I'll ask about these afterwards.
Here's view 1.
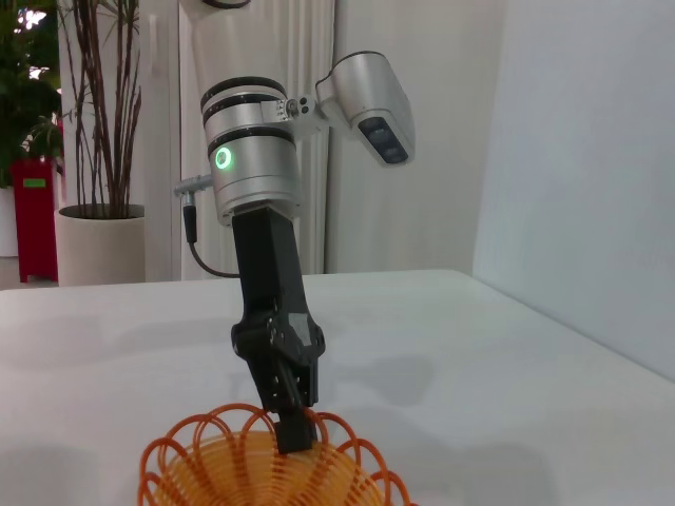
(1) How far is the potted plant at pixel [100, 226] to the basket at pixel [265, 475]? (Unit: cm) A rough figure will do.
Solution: 172 centimeters
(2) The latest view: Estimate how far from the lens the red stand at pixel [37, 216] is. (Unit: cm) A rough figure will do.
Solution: 275 centimeters
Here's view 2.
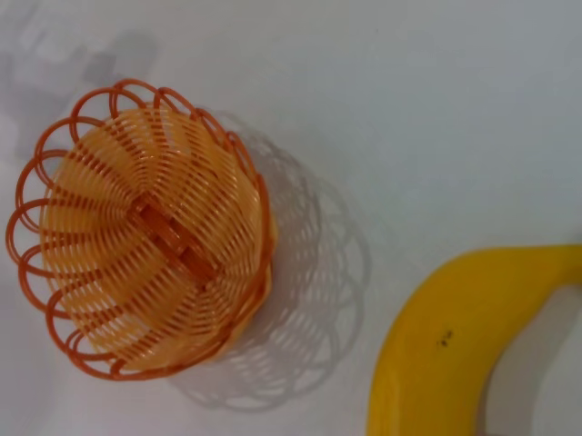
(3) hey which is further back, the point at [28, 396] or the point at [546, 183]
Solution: the point at [28, 396]
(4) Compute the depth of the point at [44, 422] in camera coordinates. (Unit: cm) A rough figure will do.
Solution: 29 centimeters
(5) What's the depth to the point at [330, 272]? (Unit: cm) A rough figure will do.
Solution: 25 centimeters
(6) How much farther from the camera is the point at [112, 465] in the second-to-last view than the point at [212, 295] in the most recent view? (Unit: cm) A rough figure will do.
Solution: 13 centimeters
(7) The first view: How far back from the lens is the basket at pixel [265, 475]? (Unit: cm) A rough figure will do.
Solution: 37 centimeters
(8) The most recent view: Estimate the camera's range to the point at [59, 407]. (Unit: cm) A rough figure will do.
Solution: 29 centimeters
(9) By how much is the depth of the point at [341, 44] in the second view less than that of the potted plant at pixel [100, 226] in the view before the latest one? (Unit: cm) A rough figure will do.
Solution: 162 centimeters
